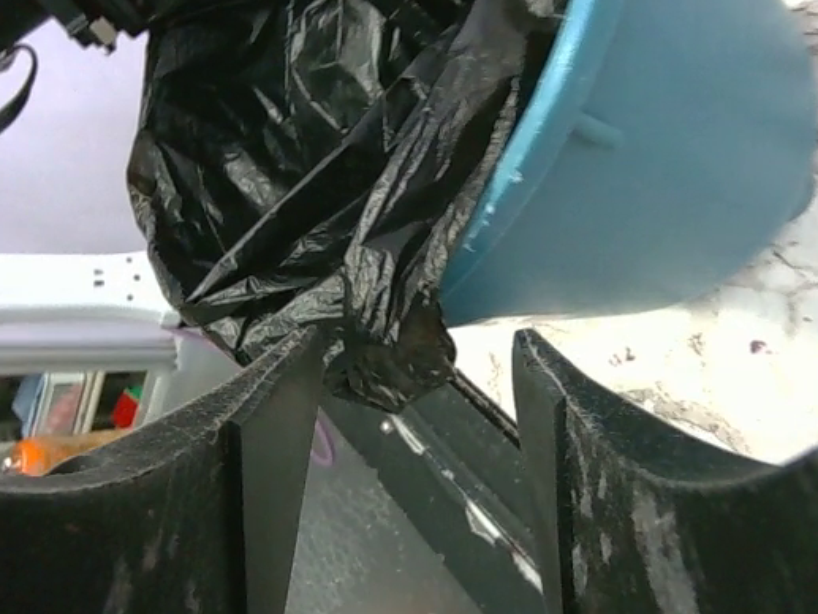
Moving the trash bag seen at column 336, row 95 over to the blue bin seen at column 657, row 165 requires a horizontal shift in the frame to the right.
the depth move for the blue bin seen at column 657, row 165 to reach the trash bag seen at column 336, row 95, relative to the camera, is farther
